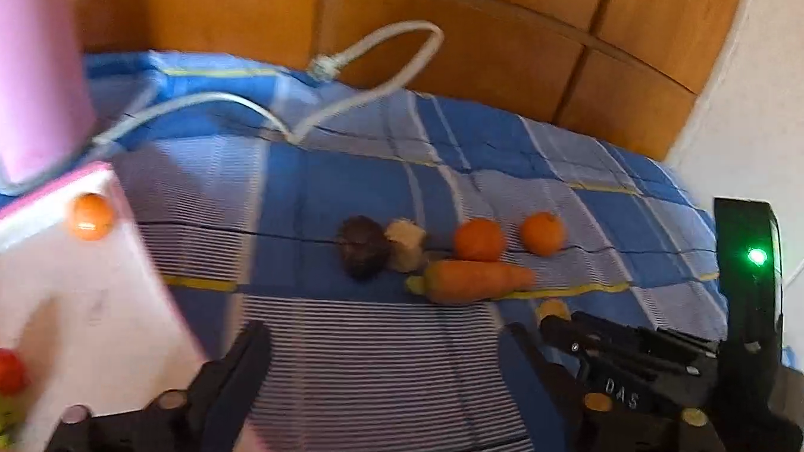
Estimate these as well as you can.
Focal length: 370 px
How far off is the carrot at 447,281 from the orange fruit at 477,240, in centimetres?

roughly 4.6cm

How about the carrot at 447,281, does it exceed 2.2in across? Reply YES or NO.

NO.

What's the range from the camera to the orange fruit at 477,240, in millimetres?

It's roughly 258mm from the lens.

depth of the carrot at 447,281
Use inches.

It's roughly 9.1in from the lens.

